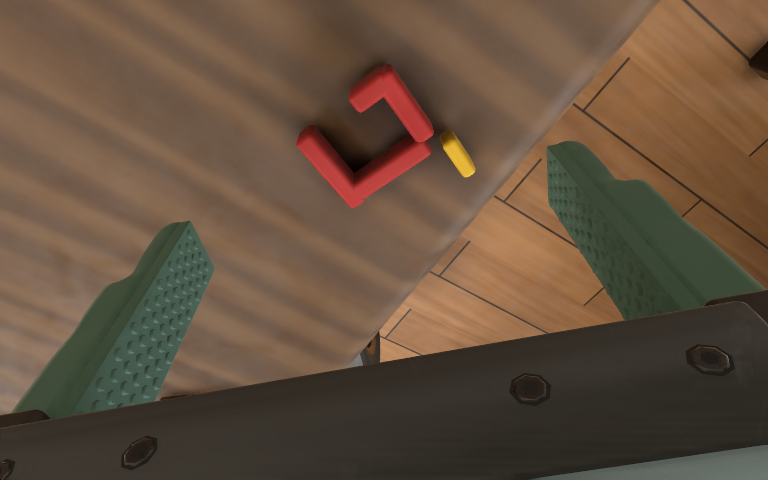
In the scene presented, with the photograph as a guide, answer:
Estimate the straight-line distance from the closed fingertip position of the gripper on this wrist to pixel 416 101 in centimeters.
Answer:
5.8

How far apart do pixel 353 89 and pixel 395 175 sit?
36 millimetres

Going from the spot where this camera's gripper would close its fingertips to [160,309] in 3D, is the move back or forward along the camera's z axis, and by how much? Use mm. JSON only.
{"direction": "back", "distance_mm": 26}

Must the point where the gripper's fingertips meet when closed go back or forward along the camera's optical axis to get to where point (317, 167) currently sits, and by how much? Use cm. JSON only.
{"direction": "forward", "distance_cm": 3.7}

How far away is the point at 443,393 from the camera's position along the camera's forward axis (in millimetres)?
60

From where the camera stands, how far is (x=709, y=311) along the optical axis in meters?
0.062

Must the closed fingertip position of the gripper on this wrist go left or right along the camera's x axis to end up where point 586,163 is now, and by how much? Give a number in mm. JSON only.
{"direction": "right", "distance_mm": 57}

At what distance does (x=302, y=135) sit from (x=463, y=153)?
0.205 ft

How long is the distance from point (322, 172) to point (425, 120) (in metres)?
0.045

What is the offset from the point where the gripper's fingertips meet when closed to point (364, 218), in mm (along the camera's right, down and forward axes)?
(-4, -1, 64)

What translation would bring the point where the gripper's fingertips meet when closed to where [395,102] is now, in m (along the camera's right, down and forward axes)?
(0.009, -0.041, 0.024)

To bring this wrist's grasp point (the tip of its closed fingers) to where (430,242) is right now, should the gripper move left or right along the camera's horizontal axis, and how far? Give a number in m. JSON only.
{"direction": "right", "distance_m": 0.026}

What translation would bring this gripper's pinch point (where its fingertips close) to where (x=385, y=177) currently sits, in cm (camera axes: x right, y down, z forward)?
(0.5, -1.6, 4.0)

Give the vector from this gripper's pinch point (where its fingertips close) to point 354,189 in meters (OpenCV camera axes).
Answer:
(-0.007, -0.011, 0.042)

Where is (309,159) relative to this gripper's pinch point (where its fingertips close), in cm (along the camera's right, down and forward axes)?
(-2.4, -2.2, 3.5)

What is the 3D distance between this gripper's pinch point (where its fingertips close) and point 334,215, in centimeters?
6.6

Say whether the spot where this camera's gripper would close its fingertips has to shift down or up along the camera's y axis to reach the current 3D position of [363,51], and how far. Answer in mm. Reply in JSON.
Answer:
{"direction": "up", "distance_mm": 60}

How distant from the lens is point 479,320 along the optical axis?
124.9 cm

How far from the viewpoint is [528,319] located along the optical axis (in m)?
1.252

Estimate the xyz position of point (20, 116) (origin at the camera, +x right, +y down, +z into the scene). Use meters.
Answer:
(-0.141, -0.048, 0.188)
